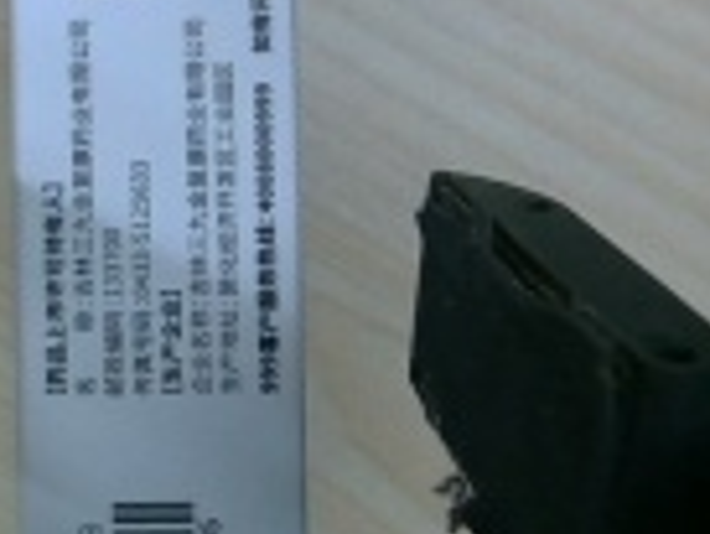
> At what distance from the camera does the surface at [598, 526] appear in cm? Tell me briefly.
8.1cm from the camera.
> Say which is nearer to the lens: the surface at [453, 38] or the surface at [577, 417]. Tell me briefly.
The surface at [577, 417], it seems.
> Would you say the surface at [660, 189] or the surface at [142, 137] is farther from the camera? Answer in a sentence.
The surface at [660, 189], it's more distant.
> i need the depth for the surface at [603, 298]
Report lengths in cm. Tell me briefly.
Depth: 8.6cm.
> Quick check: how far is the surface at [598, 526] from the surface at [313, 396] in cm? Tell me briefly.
Looks like 13.5cm.
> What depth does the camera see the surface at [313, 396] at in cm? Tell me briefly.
Approximately 21.3cm.
